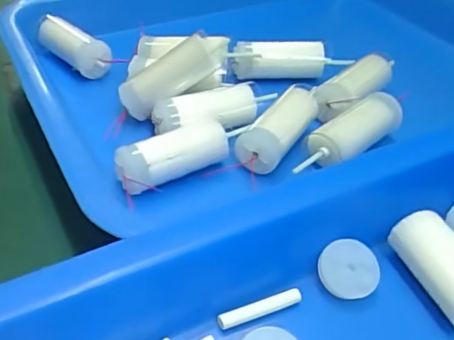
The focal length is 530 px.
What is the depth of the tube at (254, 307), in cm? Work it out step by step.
Endpoints: (218, 324), (301, 294)
Real size ≈ 3.0 cm
Apparent size = √((301 - 218)² + (324 - 294)²) = 88 px
Distance from the camera = focal length · real size / apparent size = 530 · 3.0 / 88 = 18.1 cm
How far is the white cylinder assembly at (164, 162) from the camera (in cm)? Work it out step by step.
Endpoints: (117, 176), (226, 132)
Real size ≈ 5.2 cm
Apparent size = √((226 - 117)² + (176 - 132)²) = 118 px
Distance from the camera = focal length · real size / apparent size = 530 · 5.2 / 118 = 23.4 cm
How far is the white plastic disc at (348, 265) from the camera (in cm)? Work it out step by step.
Endpoints: (317, 270), (380, 270)
Real size ≈ 2.3 cm
Apparent size = 380 - 317 = 63 px
Distance from the camera = focal length · real size / apparent size = 530 · 2.3 / 63 = 19.3 cm
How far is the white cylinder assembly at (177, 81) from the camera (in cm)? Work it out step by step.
Endpoints: (127, 113), (225, 44)
Real size ≈ 5.9 cm
Apparent size = √((225 - 127)² + (113 - 44)²) = 120 px
Distance from the camera = focal length · real size / apparent size = 530 · 5.9 / 120 = 26.1 cm
